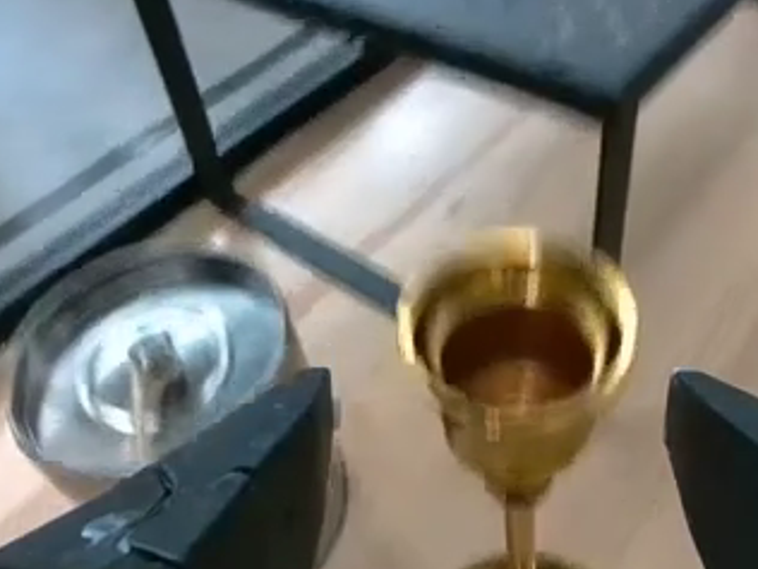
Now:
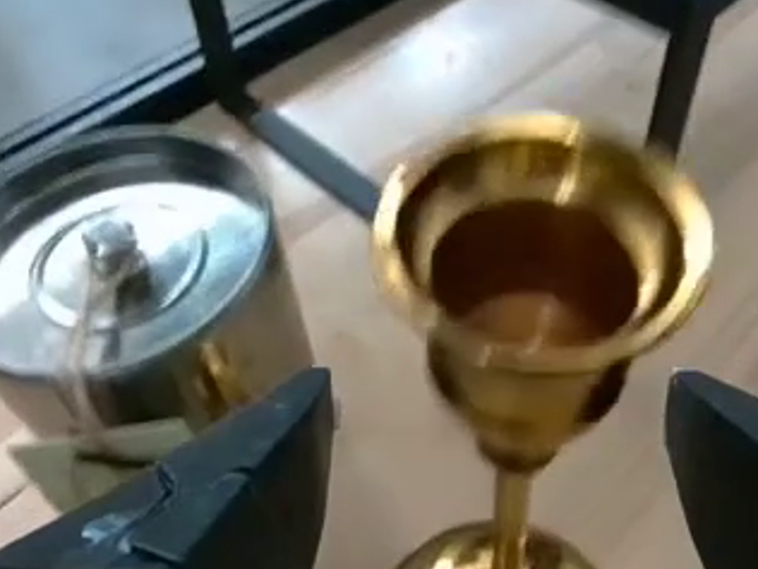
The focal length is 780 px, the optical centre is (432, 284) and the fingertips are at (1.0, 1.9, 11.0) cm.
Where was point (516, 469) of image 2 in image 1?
[520, 503]
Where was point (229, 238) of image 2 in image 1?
[251, 333]
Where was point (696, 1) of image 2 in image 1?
[623, 102]
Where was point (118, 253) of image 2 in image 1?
[161, 361]
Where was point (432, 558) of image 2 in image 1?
out of view
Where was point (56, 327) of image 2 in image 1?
[112, 430]
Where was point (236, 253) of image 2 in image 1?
[260, 345]
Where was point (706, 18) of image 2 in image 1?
[633, 104]
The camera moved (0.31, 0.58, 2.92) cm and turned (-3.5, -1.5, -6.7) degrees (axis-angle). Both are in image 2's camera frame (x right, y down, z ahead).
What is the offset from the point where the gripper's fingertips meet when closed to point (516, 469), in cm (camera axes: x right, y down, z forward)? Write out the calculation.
Same point in image 1: (520, 503)
Lens distortion: small
Corrected for the turn = (520, 503) rotated by (3.5, 1.5, 6.7) degrees = (516, 463)
Disparity in y = 463 - 469 = -6 px, too small to triangulate
Depth by eye: about 9.6 cm
Right of the camera = (x - centre x) * depth / focal length = (516 - 432) * 9.6 / 780 = 1.0 cm
Down from the camera = (y - centre y) * depth / focal length = (469 - 284) * 9.6 / 780 = 2.3 cm
Offset = (right, down, depth) - fingertips = (1.0, 2.3, 9.6) - (1.0, 1.9, 11.0) = (0.0, 0.4, -1.4) cm
If I closed now, would that point be between the fingertips? yes
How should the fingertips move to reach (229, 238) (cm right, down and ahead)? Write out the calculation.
Same point in image 1: (251, 333)
Lens distortion: small
Corrected for the turn = (251, 333) rotated by (3.5, 1.5, 6.7) degrees = (271, 265)
Disparity in x = 271 - 229 = 42 px
Pixels from centre = 271 - 432 = -161 px
Depth = (focal length * move right - pixels from centre * move ahead) / disparity = (780 * 0.31 - (-161) * 2.92) / 42 = (241.8 - (-470.12)) / 42 = 711.92 / 42 = 17.0 cm
Right of the camera = (x - centre x) * depth / focal length = (229 - 432) * 17.0 / 780 = -4.4 cm
Down from the camera = (y - centre y) * depth / focal length = (238 - 284) * 17.0 / 780 = -1.0 cm
Offset = (right, down, depth) - fingertips = (-4.4, -1.0, 17.0) - (1.0, 1.9, 11.0) = (-5.4, -2.9, 6.0) cm
If I closed now, would that point be between the fingertips? no
